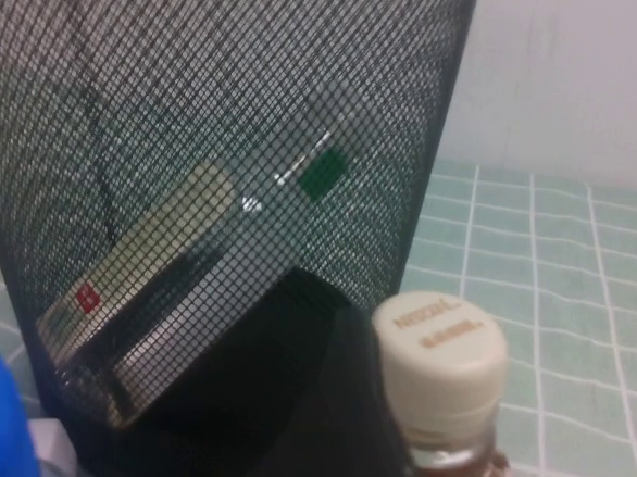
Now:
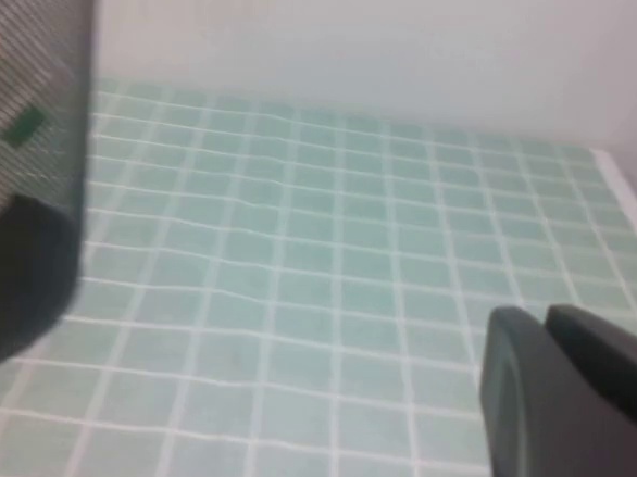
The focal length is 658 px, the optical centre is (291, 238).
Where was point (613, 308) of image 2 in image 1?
out of view
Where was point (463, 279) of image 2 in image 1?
out of view
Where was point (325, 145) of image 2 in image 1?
out of view
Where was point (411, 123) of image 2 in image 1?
out of view
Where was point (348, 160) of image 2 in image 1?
out of view
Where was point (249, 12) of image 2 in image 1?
[582, 85]
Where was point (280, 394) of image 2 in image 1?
out of view
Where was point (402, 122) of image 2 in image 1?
out of view
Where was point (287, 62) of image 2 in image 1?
[624, 143]
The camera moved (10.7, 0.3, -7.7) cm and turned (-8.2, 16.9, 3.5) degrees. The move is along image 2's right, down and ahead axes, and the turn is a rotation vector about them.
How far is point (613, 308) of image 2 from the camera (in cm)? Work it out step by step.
Match in image 1: out of view, so can't triangulate
Depth ≈ 53.2 cm
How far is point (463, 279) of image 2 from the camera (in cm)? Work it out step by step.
Match in image 1: out of view, so can't triangulate
Depth ≈ 53.9 cm
